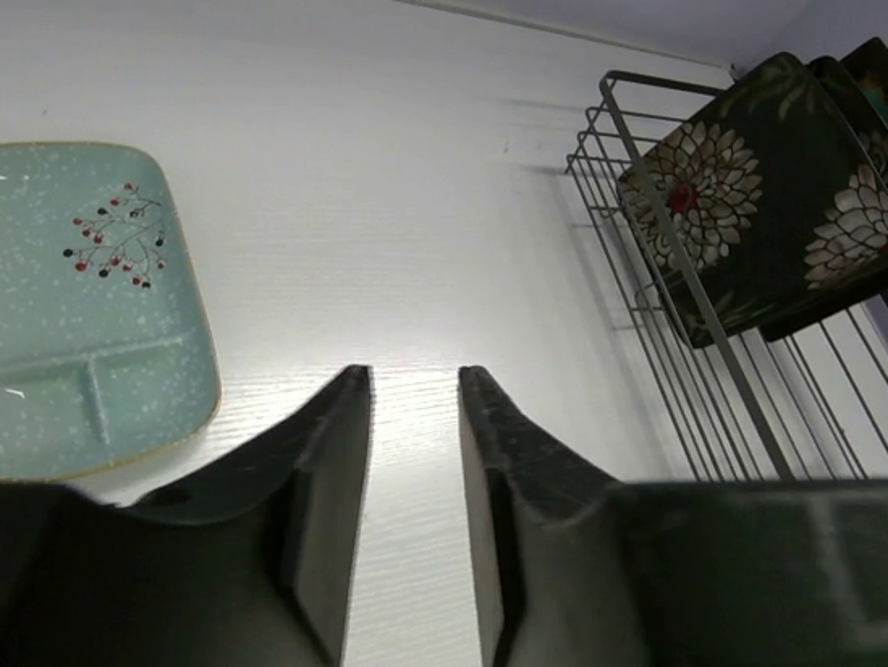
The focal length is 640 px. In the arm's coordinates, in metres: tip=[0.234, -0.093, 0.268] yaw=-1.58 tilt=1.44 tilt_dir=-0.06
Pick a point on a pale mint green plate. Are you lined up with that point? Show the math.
Pale mint green plate: pixel (78, 361)
Going straight down, the gripper lands at: (245, 555)
Error right in the picture: about -0.109 m
Error up in the picture: about 0.095 m
Picture right, in the arm's axes = (cos(yaw), sin(yaw)) = (cos(-1.58), sin(-1.58)) = (-0.009, -1.000)
Picture up, in the arm's axes = (-sin(yaw), cos(yaw)) = (1.000, -0.009)
Move = error right * picture right + error up * picture up = -0.109 * (-0.009, -1.000) + 0.095 * (1.000, -0.009) = (0.096, 0.108) m
Target = tip + move = (0.234, -0.093) + (0.096, 0.108) = (0.330, 0.015) m
Length of the move = sqrt(0.096^2 + 0.108^2) = 0.144 m
Lined up (within 0.02 m)? 0.144 >= 0.02, so no
